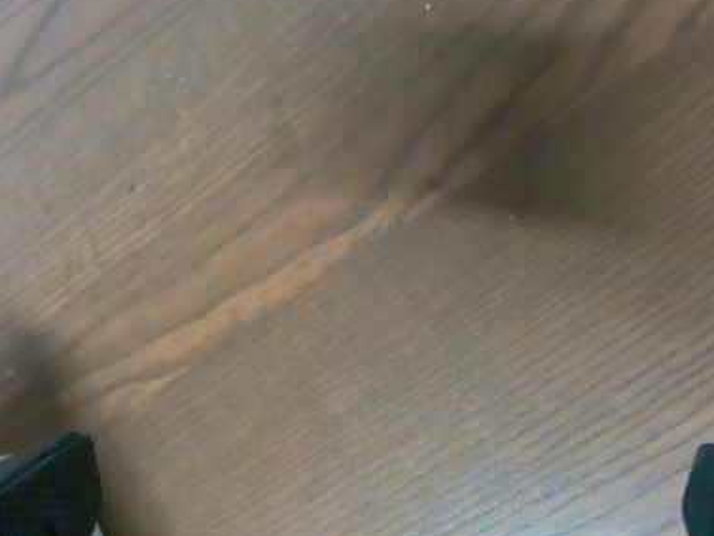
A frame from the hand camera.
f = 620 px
what is distance of the spot at pixel <402, 167> to the camera
Answer in m. Format: JSON
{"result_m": 0.296}
What is the Euclidean distance between the spot at pixel <470, 483> and the spot at pixel <334, 271>? Answer in m. Format: JSON
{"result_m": 0.116}
what depth is the spot at pixel <690, 338> at
Answer in m. Format: JSON
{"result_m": 0.236}
Which is the far one, the spot at pixel <334, 271> or the spot at pixel <694, 372>? Format: JSON
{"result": "spot at pixel <334, 271>"}
0.1 metres: is the spot at pixel <400, 493> farther than that from the camera? Format: JSON
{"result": true}
between the spot at pixel <470, 483> and the spot at pixel <99, 262> which is further from camera
Format: JSON
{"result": "spot at pixel <99, 262>"}
I'd like to know the distance between the spot at pixel <99, 262> and the spot at pixel <694, 372>. Answer in m. Format: JSON
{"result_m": 0.312}
